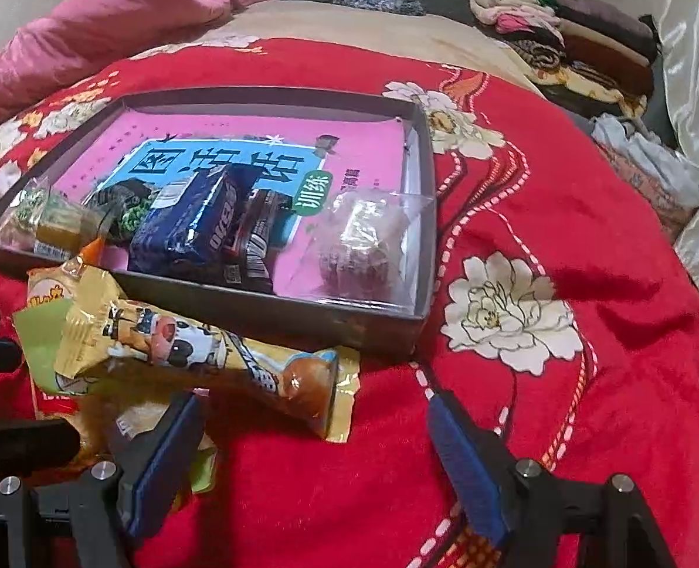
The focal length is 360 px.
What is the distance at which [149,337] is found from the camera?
0.10 metres

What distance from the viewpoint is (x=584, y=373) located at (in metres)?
0.15

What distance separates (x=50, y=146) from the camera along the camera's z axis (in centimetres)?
24.2

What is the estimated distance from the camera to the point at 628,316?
0.18 m

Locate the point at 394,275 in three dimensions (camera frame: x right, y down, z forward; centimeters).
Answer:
(2.0, -0.4, 15.7)

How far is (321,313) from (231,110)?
10.05 inches

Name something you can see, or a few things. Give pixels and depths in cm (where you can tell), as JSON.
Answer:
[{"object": "blue biscuit pack", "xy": [200, 224], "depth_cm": 14.0}, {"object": "long yellow cartoon packet", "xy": [206, 353], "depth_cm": 10.6}, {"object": "clear-wrapped cake", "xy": [364, 248]}]

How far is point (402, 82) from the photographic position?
41.1 cm

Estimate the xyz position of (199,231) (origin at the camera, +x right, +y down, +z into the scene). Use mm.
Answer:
(-61, -22, 139)

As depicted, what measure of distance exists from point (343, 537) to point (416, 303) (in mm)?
98

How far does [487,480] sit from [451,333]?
113mm

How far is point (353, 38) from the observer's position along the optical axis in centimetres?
65.7

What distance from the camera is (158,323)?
102 millimetres

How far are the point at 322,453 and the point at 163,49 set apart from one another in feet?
2.47

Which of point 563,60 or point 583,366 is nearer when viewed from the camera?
point 583,366

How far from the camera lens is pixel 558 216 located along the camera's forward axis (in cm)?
22.5

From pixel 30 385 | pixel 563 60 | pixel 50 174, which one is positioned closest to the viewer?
pixel 30 385

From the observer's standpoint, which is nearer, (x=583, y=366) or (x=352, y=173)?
(x=583, y=366)
